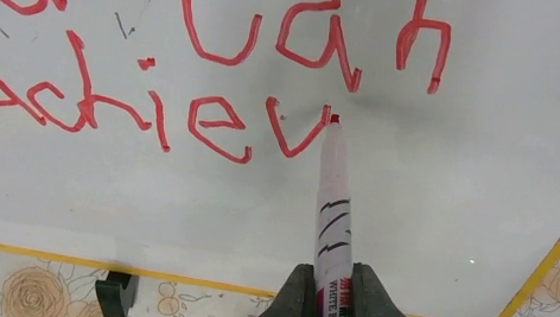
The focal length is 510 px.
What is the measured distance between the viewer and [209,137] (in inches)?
8.28

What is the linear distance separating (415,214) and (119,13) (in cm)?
13.9

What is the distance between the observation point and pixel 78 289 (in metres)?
0.315

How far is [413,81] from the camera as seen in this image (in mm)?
175

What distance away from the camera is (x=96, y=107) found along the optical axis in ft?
0.688

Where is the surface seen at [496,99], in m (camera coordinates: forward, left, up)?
(0.173, -0.075, 0.021)

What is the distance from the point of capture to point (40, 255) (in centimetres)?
29.5

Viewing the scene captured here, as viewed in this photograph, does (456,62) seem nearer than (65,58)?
Yes

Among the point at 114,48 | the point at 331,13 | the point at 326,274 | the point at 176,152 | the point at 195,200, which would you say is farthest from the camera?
the point at 195,200

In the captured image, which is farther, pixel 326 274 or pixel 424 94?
pixel 424 94

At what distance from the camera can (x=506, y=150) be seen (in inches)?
7.37

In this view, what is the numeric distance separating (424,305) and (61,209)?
0.638 ft

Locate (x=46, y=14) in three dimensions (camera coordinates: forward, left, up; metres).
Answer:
(0.185, 0.077, 0.047)

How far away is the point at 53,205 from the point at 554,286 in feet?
0.942

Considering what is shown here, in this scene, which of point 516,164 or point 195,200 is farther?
point 195,200

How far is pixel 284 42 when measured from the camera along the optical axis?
17.4 centimetres

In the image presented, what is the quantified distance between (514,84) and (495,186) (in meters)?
0.050

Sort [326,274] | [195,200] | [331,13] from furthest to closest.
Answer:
[195,200]
[331,13]
[326,274]

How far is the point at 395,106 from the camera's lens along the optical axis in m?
0.183

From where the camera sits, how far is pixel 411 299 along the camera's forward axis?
27.0cm

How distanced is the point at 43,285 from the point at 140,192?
12.4 centimetres

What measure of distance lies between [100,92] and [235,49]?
59 millimetres

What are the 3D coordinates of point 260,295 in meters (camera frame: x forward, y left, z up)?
(0.298, 0.011, -0.080)
